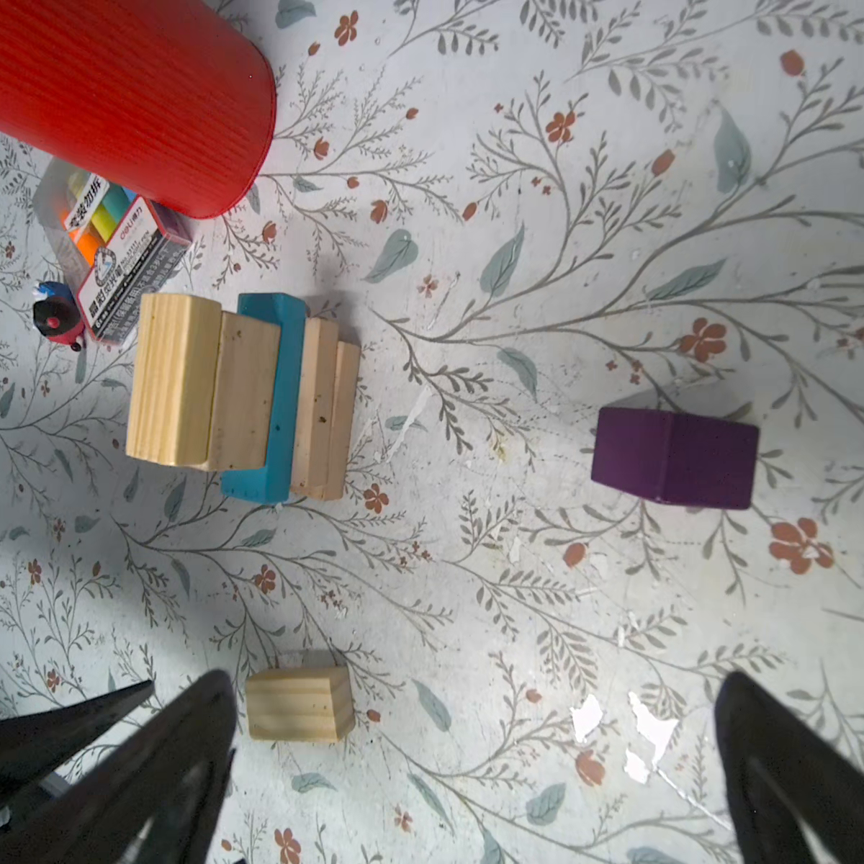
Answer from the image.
1. Current distance from fingertips to the loose tan brick? Give it in inches. No need to be exact.
8
2. Current distance from fingertips to the tower? Give it in inches. No need to be exact.
6
3. Current distance from fingertips to the purple block? Give it in inches. No need to be exact.
4
